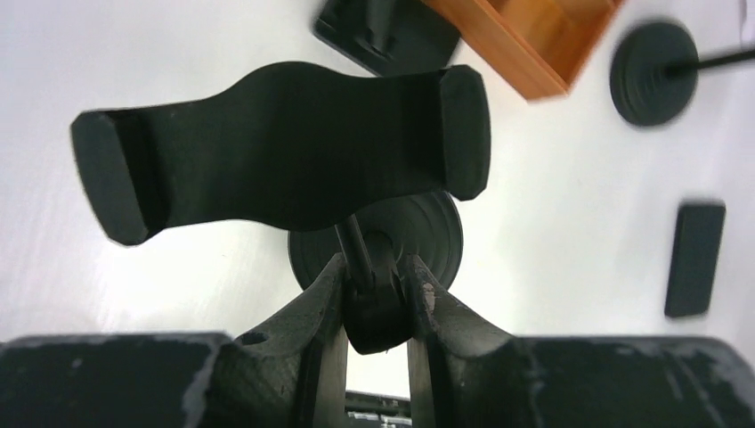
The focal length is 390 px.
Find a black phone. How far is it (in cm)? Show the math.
Location: (701, 216)
Edges: (684, 315), (703, 203)
Span in pixels = √((703 - 684)² + (315 - 203)²) = 114 px
True span ≈ 14.0 cm
Distance from the camera = focal length × true span / span in pixels = 390 × 14.0 / 114 = 47.9 cm
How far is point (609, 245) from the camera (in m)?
0.423
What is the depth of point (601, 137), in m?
0.400
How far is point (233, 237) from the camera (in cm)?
29.5
